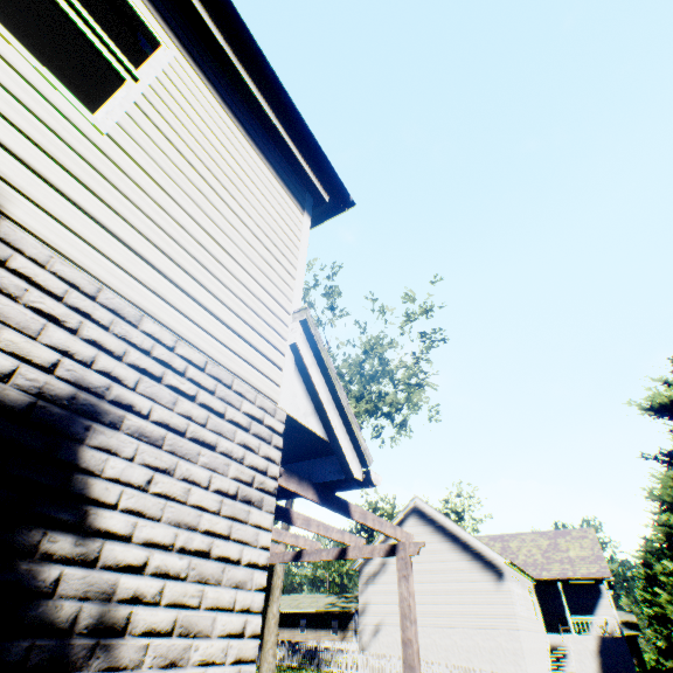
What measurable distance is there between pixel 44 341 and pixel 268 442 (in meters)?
1.59

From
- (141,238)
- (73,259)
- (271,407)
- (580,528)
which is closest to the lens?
(73,259)

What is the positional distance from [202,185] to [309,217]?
190 centimetres

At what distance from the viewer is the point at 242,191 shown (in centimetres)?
366

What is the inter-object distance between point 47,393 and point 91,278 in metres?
0.67

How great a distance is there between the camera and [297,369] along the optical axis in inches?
138

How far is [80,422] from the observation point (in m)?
1.72

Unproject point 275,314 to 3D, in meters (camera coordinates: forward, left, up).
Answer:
(3.47, 0.57, 0.20)

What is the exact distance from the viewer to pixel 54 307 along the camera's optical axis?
179 centimetres

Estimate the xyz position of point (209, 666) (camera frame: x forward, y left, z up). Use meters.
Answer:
(1.87, 0.66, -1.71)

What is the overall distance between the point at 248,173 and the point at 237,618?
12.3ft

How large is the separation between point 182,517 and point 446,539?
2775 cm

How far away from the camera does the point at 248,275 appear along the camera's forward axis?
3.30 meters

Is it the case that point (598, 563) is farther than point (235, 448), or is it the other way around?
point (598, 563)

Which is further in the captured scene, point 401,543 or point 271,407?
point 401,543

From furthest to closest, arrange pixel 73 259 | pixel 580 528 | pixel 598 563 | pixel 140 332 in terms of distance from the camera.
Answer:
pixel 580 528, pixel 598 563, pixel 140 332, pixel 73 259

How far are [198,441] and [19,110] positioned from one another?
2.01 metres

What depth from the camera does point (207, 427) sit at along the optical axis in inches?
93.0

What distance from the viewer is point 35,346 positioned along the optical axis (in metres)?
1.67

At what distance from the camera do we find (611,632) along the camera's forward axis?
89.5 ft

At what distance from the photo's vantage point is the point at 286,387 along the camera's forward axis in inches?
127

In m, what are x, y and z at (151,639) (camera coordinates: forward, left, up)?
(1.68, 0.86, -1.41)
